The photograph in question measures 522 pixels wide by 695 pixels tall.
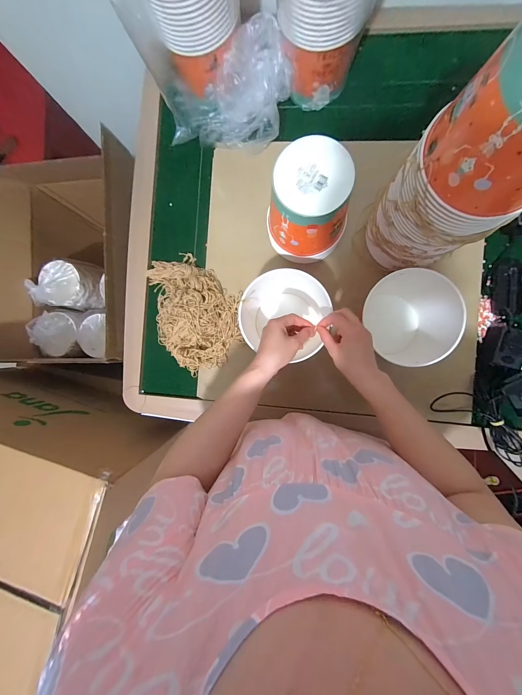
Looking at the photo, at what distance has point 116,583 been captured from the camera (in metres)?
0.21

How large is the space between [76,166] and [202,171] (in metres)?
0.86

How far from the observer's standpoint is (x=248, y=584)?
0.20m

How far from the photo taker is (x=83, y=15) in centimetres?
80.9

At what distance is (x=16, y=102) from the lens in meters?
1.47

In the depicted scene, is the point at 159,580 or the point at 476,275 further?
the point at 476,275

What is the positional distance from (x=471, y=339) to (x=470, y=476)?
0.33 m

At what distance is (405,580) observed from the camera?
0.659ft

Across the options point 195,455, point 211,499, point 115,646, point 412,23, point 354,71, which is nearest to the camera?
point 115,646

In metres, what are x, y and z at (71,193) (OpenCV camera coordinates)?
(-0.796, -0.645, 1.112)

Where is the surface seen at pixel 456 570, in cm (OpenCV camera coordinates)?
(15.5, 17.7, 21.0)

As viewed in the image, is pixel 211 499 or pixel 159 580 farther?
pixel 211 499

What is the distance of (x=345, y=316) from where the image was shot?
416mm

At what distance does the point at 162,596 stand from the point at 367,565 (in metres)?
0.16

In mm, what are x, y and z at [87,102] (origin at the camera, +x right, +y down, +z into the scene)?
(-606, -860, 929)

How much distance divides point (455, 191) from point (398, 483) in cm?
34.9

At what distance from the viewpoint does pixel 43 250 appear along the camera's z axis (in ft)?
3.49

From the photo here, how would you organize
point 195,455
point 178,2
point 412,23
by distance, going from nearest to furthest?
point 195,455 < point 178,2 < point 412,23

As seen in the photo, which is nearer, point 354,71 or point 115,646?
point 115,646

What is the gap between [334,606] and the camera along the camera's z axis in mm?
184

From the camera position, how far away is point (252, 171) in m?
0.59

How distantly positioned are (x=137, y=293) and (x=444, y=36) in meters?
0.84

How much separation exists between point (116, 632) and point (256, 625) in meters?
0.09
